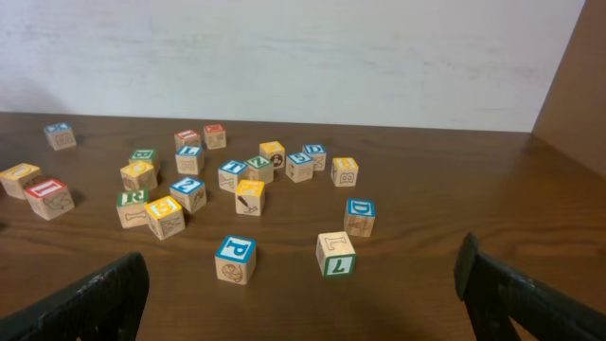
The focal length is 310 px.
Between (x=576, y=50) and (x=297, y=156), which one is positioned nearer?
(x=297, y=156)

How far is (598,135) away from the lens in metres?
0.53

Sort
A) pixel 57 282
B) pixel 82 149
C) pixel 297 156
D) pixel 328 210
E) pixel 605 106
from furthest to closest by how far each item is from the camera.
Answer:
pixel 605 106 → pixel 82 149 → pixel 297 156 → pixel 328 210 → pixel 57 282

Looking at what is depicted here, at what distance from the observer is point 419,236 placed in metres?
0.36

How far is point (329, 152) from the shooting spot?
0.53 metres

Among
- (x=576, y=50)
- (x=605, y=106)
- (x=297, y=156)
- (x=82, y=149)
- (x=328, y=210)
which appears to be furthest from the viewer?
(x=576, y=50)

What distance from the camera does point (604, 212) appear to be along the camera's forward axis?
0.42 m

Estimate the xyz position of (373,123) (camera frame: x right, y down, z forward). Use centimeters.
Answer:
(15.4, -9.5, 64.2)

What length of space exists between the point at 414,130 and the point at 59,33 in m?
0.68

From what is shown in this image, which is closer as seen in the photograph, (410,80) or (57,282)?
(57,282)

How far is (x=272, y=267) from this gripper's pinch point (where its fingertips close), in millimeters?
221

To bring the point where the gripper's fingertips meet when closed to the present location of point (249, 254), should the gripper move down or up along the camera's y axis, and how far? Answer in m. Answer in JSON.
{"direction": "down", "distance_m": 0.042}

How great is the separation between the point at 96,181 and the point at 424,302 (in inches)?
16.78

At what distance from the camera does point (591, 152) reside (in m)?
0.55

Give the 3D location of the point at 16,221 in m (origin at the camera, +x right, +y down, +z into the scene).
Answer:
(-0.319, 0.058, 0.342)

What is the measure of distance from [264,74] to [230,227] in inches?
13.14

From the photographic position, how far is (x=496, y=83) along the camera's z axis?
2.020 feet

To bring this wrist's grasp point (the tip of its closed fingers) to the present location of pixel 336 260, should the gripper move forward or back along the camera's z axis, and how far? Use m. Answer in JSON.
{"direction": "forward", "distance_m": 0.194}

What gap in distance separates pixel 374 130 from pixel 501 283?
56.5 centimetres

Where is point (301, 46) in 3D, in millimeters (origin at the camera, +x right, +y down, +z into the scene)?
(3, -222, 556)

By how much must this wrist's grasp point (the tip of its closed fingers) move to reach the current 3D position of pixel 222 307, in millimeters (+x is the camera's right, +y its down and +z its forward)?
(-66, 84, 169)

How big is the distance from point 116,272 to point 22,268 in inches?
12.03

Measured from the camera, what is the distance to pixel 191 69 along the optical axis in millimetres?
564

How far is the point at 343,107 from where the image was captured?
62.0cm

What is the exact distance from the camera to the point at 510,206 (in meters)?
0.42

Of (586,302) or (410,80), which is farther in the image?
(410,80)

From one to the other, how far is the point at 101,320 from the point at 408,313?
0.26 m
